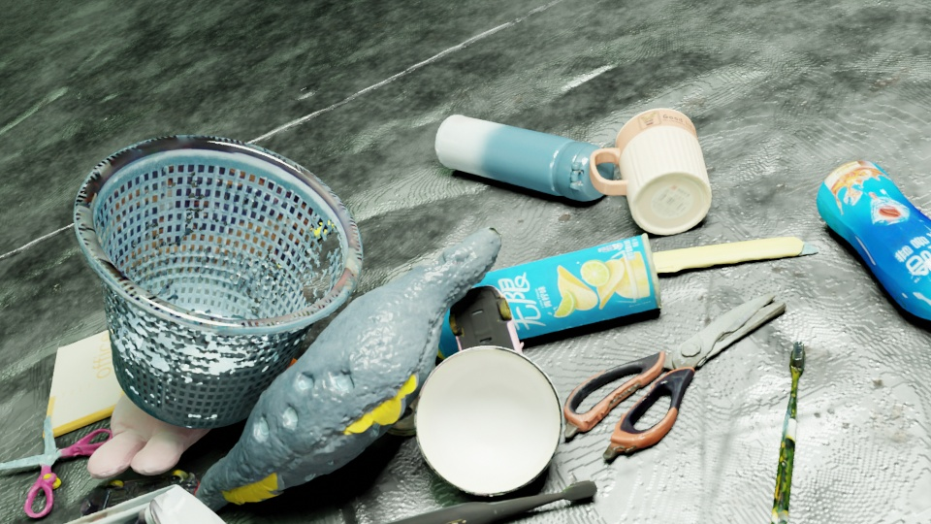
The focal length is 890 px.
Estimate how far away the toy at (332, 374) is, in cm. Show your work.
Edges: (489, 229), (215, 509)
Real size parallel to the image plane ≈ 32.1 cm
Size in pixels = √((489 − 215)² + (509 − 229)²) = 392 px
Distance from the camera = focal length × real size / size in pixels = 890 × 32.1 / 392 = 72.9 cm
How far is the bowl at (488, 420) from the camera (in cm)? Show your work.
Edges: (488, 346), (488, 496)
Real size parallel to the image plane ≈ 12.2 cm
Size in pixels = 496 − 346 = 150 px
Distance from the camera = focal length × real size / size in pixels = 890 × 12.2 / 150 = 72.4 cm
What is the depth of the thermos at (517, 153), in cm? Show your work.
Edges: (435, 138), (588, 173)
Real size parallel to the image plane ≈ 17.7 cm
Size in pixels = √((588 − 435)² + (173 − 138)²) = 157 px
Distance from the camera = focal length × real size / size in pixels = 890 × 17.7 / 157 = 100.3 cm
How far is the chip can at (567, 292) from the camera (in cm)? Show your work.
Edges: (475, 286), (649, 244)
Real size parallel to the image plane ≈ 16.4 cm
Size in pixels = √((649 − 475)² + (286 − 244)²) = 179 px
Distance from the camera = focal length × real size / size in pixels = 890 × 16.4 / 179 = 81.5 cm
